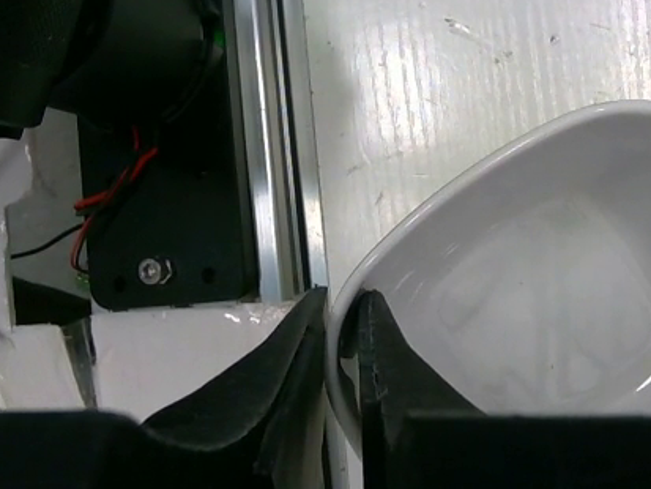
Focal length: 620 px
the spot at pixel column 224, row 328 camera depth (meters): 0.244
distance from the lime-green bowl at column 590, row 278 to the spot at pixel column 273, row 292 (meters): 0.115
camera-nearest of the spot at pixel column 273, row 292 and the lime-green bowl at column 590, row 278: lime-green bowl at column 590, row 278
